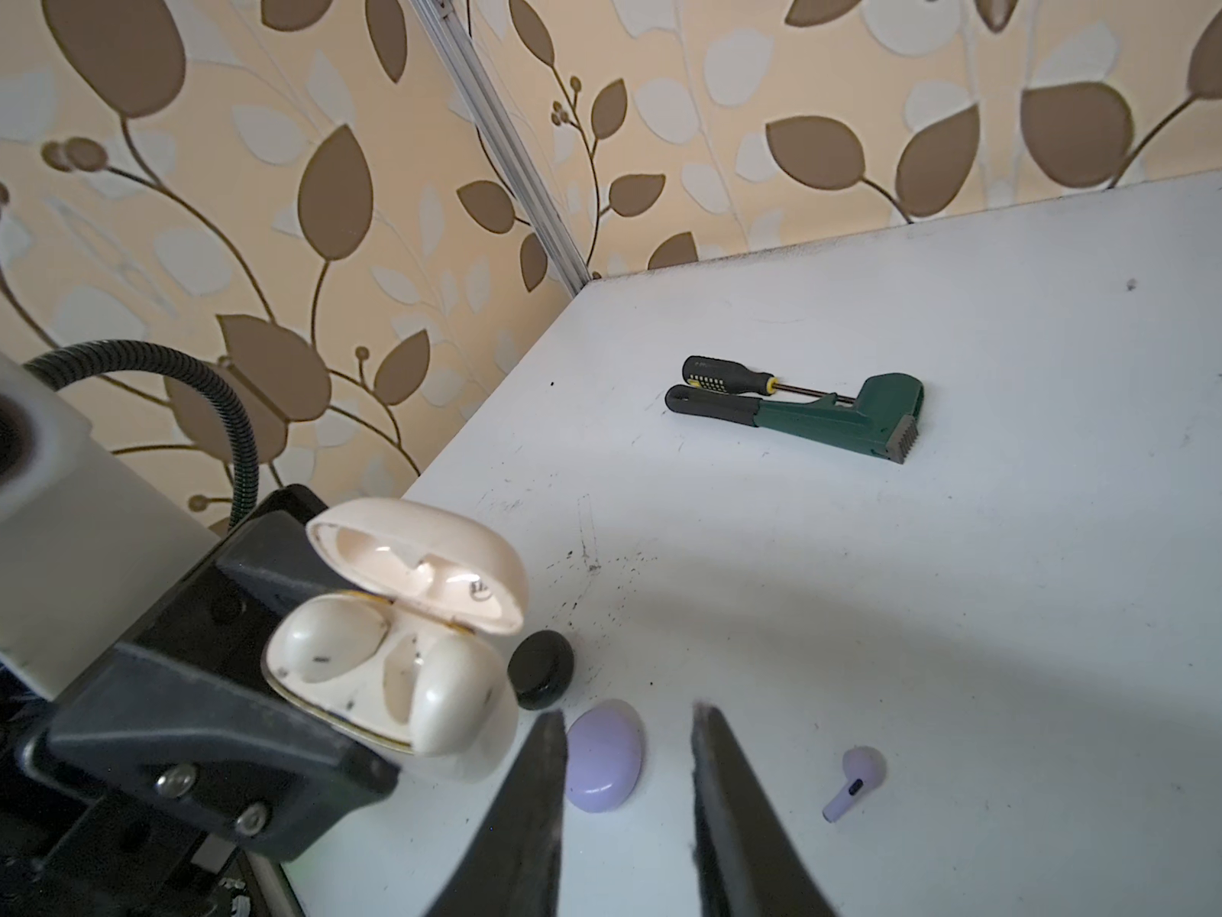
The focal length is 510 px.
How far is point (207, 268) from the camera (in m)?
0.533
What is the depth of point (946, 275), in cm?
45.2
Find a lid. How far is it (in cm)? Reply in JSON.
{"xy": [412, 552], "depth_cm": 10.8}
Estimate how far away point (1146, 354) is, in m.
0.317
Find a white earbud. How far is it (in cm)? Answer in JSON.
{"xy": [331, 635], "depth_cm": 10.4}
